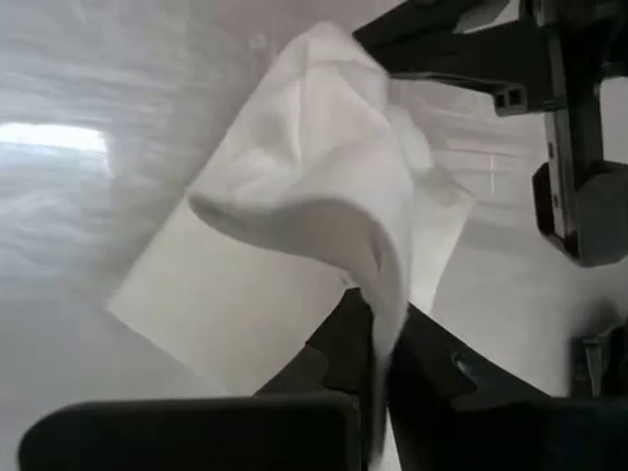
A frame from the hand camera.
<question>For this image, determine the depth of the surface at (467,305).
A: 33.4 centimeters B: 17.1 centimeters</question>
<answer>A</answer>
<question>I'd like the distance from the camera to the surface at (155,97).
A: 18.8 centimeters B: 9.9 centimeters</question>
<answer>A</answer>
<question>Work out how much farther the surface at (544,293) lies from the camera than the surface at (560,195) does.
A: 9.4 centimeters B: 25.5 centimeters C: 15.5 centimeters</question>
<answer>B</answer>
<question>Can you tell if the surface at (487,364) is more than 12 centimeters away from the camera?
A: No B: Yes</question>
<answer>A</answer>
